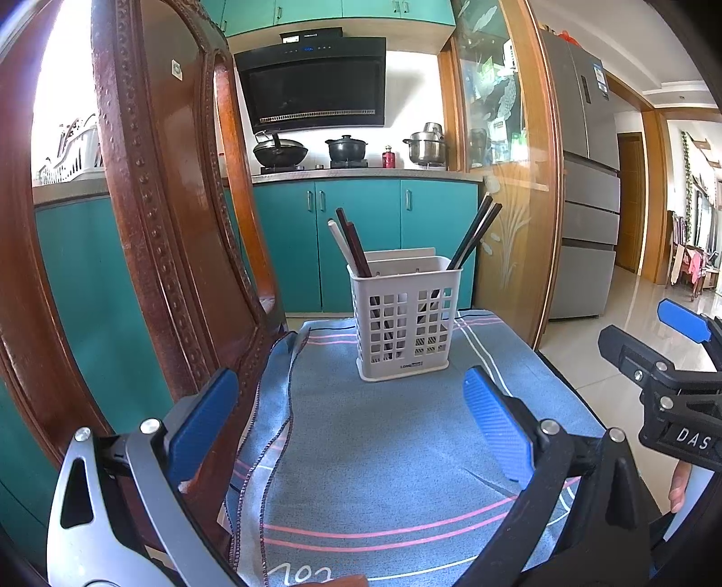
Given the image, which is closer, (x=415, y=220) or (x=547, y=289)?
(x=547, y=289)

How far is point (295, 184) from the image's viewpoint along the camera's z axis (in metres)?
1.26

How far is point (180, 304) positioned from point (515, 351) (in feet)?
1.44

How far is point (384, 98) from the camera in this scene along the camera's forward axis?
1.41 meters

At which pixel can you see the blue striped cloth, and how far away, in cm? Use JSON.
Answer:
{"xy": [384, 452], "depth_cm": 23.8}

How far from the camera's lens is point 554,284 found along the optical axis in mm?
788

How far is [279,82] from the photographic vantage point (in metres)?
1.29

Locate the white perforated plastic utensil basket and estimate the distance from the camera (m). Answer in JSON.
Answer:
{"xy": [404, 319], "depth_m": 0.333}

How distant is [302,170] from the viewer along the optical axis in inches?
51.88

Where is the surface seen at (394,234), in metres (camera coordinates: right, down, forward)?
(0.224, -0.280, 1.346)

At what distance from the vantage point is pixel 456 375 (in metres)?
0.35

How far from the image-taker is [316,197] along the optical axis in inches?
50.54

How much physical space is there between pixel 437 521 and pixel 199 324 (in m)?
0.25

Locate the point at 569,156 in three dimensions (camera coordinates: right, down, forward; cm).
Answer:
(118.2, -72.5, 100.0)

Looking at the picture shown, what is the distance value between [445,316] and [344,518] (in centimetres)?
26.1

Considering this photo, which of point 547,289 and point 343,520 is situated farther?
point 547,289

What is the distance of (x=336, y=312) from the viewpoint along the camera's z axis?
1489 mm

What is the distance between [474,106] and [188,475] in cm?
175.3

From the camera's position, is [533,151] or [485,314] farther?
[533,151]
